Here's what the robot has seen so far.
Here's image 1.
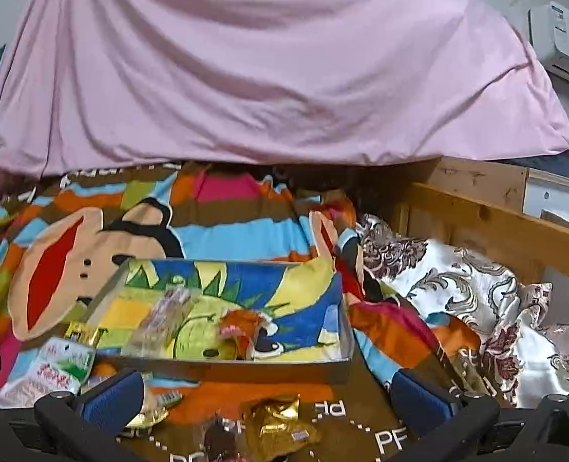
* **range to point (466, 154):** 742 mm
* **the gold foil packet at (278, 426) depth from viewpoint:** 313 mm
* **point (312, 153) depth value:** 818 mm
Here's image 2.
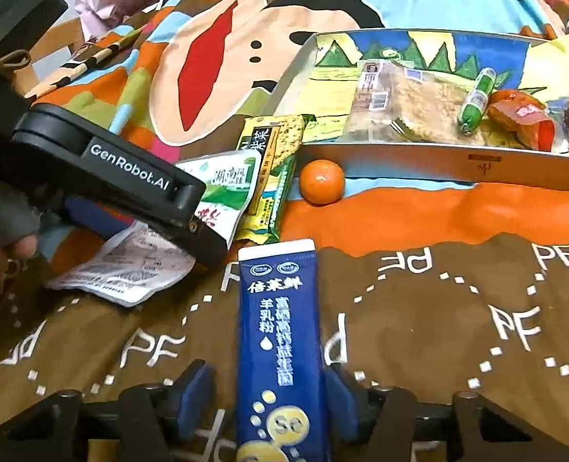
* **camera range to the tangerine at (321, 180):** 271 mm
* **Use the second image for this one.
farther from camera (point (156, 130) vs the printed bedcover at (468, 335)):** point (156, 130)
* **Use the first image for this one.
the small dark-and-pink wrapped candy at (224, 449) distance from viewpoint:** 286 mm
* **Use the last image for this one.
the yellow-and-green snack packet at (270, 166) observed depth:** 264 mm
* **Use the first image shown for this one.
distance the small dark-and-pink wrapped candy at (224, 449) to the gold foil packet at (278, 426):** 54 mm
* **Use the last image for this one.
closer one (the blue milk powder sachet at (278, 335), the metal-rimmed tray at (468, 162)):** the blue milk powder sachet
